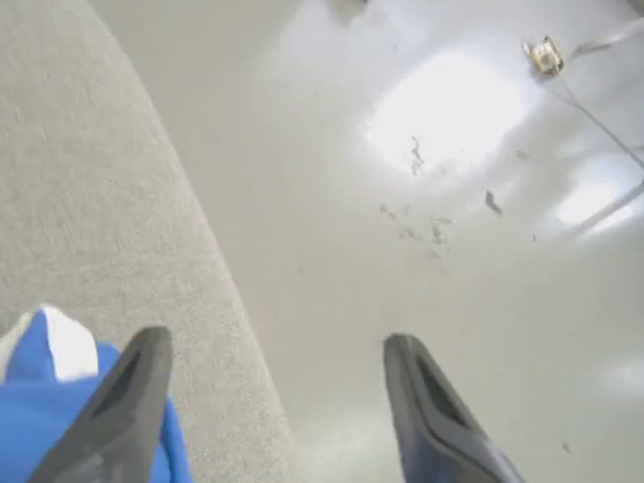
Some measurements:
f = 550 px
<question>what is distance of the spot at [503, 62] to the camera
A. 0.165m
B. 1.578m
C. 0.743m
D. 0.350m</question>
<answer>B</answer>
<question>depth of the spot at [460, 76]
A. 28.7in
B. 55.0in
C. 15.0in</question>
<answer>B</answer>
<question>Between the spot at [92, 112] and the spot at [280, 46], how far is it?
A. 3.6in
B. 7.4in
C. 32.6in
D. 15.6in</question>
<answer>C</answer>
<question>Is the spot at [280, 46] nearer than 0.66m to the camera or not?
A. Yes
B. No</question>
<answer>B</answer>
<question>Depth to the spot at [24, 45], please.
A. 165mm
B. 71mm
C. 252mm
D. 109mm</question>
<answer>C</answer>
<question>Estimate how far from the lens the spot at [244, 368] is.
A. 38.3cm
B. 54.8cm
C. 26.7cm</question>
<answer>C</answer>
